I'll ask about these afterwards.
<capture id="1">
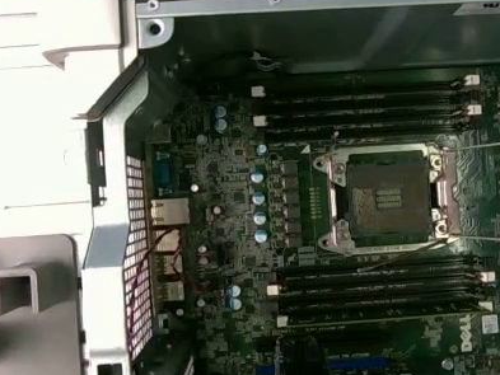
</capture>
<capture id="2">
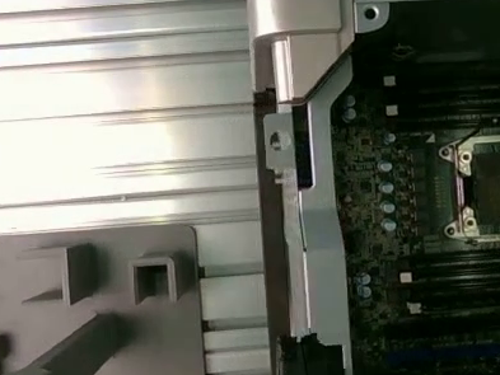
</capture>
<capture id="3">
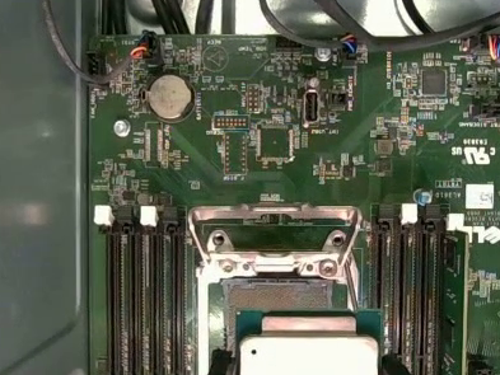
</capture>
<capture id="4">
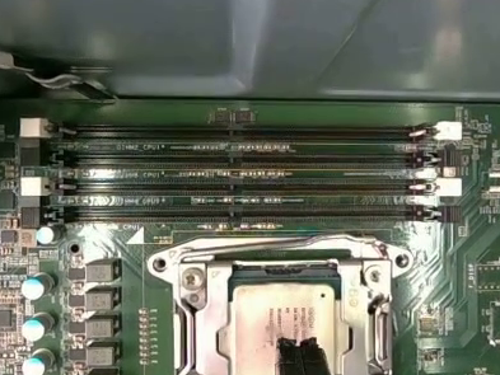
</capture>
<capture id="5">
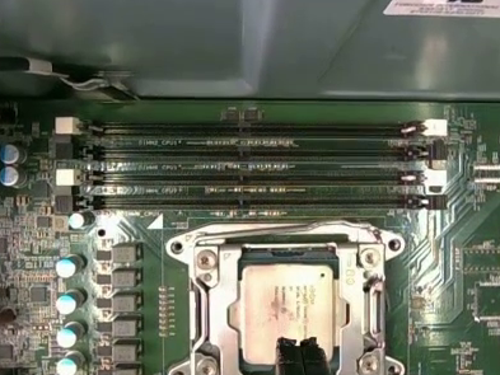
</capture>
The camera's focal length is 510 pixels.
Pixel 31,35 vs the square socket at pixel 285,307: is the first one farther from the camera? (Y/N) N
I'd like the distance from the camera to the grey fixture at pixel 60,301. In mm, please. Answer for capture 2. 358 millimetres
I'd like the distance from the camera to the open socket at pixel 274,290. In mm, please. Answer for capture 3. 235 millimetres
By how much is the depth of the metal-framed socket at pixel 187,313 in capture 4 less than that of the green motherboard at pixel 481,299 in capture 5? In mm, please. 30 millimetres
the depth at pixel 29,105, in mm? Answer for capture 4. 196 millimetres
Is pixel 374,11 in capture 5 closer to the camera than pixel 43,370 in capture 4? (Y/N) Y
